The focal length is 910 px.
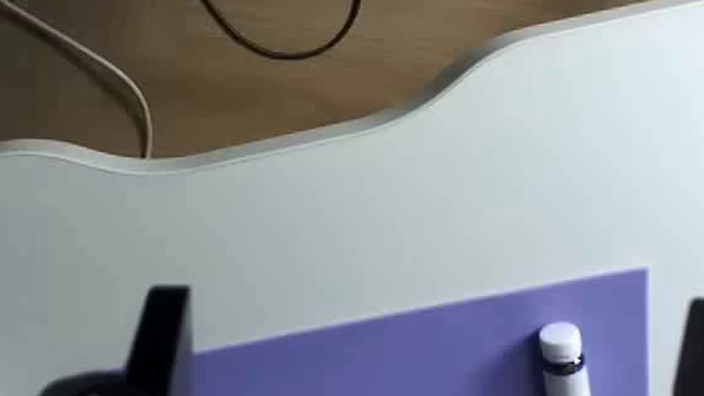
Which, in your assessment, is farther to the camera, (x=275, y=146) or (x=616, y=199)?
(x=616, y=199)

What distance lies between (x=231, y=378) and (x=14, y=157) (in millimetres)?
174

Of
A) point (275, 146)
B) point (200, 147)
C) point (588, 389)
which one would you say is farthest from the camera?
point (200, 147)

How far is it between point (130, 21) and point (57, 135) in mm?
209

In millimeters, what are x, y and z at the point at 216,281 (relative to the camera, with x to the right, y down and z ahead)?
(-74, 46, 488)

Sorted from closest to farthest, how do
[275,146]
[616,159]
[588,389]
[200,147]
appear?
[275,146] < [616,159] < [588,389] < [200,147]

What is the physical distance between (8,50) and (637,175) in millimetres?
1055

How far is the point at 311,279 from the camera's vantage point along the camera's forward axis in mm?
499

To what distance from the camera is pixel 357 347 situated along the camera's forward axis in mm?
520

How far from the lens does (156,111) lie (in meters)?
1.390

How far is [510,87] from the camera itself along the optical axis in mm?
478

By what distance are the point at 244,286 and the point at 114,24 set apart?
0.939m

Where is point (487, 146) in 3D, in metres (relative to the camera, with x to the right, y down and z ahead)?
(0.070, -0.027, 0.488)

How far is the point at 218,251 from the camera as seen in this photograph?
482 mm

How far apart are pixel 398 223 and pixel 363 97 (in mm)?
971

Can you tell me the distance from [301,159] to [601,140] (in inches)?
6.35

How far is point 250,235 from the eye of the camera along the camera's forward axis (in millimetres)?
482

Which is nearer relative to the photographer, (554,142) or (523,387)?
(554,142)

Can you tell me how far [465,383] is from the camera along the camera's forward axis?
0.544 m

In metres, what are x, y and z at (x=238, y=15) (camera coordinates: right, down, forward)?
(-0.172, -0.275, 1.364)

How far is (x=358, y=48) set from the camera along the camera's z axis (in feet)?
4.665

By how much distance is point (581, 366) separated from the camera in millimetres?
531
